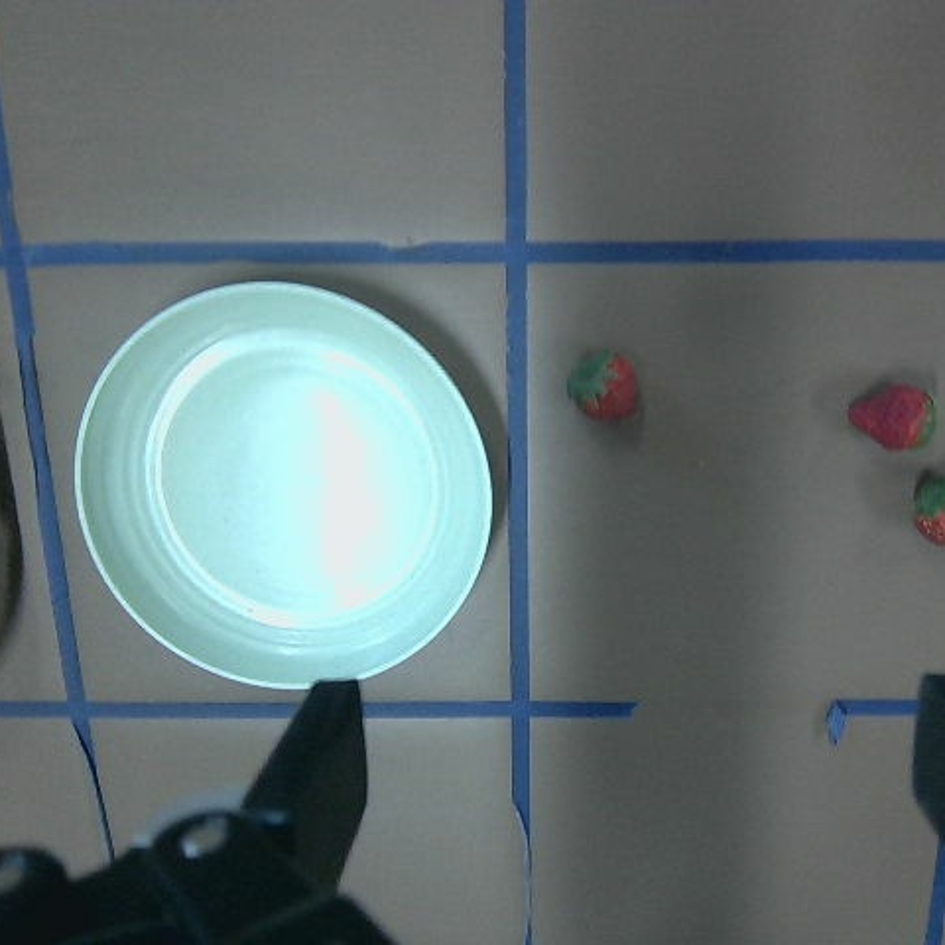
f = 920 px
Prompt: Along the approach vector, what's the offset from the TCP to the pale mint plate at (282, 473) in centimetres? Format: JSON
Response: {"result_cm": 29.0}

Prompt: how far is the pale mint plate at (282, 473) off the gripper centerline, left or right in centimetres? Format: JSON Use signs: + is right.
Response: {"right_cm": -15.9}

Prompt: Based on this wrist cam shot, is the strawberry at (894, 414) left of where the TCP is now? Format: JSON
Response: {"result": false}

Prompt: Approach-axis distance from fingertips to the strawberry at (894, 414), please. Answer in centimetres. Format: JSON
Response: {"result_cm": 27.6}

